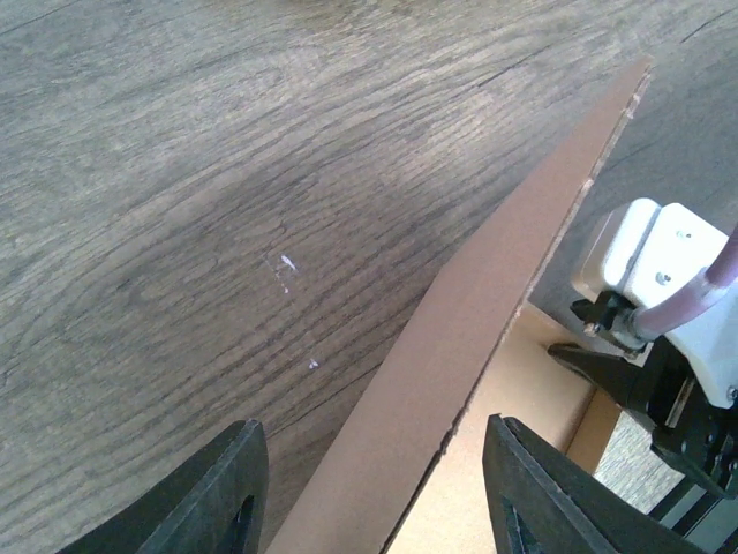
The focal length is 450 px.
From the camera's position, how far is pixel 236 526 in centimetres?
8.3

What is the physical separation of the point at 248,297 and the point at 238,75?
148 mm

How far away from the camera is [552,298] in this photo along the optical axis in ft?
1.001

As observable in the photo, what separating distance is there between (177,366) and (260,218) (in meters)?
0.099

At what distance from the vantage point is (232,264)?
271 millimetres

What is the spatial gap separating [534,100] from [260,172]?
8.17 inches

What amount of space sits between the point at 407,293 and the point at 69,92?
24.2 cm

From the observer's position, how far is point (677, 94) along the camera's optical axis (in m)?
0.359

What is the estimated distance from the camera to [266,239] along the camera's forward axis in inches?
10.94

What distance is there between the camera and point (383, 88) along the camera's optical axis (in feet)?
1.027

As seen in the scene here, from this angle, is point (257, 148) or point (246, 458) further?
point (257, 148)

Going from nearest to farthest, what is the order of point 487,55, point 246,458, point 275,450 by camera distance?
point 246,458 → point 275,450 → point 487,55

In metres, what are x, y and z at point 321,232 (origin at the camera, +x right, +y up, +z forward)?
(-0.033, 0.030, 0.285)

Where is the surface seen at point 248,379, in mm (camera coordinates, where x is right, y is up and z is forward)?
(-72, -57, 260)

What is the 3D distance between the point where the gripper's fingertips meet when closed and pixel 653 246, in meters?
0.137

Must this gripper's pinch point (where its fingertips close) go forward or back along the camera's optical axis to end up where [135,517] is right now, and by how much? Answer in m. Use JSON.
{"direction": "back", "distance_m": 0.037}

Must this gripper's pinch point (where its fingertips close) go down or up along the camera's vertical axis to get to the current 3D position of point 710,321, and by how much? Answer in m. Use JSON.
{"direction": "up", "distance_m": 0.019}

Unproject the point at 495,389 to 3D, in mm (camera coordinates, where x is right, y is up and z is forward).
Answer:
(75, -67, 279)

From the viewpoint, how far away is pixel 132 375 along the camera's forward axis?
0.819 feet

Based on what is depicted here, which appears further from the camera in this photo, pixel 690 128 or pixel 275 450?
pixel 690 128

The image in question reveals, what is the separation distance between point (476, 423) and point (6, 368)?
264 mm

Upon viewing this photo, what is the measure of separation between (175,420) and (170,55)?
22.8 centimetres

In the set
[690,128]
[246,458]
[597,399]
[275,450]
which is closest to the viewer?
[246,458]

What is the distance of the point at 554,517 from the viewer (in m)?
0.065

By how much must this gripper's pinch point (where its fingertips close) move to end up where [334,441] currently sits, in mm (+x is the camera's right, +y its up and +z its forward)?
(-22, -55, 157)

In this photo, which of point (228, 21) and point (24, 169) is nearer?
point (24, 169)

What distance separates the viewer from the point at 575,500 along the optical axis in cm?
6.1
